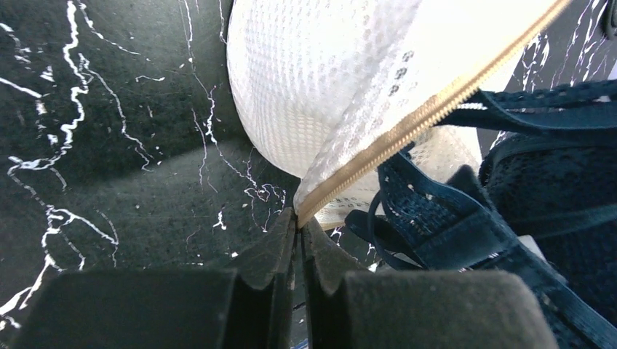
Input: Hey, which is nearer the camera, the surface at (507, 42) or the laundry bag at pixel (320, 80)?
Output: Of the surface at (507, 42) and the laundry bag at pixel (320, 80), the camera is closer to the surface at (507, 42).
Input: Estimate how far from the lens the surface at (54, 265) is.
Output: The camera sees the surface at (54, 265) at a depth of 17.1 cm.
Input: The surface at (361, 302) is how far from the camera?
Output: The z-distance from the camera to the surface at (361, 302) is 3.5 cm.
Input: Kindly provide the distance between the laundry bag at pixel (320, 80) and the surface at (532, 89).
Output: The distance of the laundry bag at pixel (320, 80) from the surface at (532, 89) is about 35.7 cm.
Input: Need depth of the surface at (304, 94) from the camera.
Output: The surface at (304, 94) is at a depth of 13.2 cm.
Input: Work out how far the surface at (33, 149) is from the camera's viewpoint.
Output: The z-distance from the camera to the surface at (33, 149) is 14.3 cm.
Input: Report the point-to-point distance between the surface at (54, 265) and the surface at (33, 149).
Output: A straight line from the surface at (54, 265) to the surface at (33, 149) would be 6.9 cm long.
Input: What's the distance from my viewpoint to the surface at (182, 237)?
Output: The photo places the surface at (182, 237) at a depth of 20.6 cm.
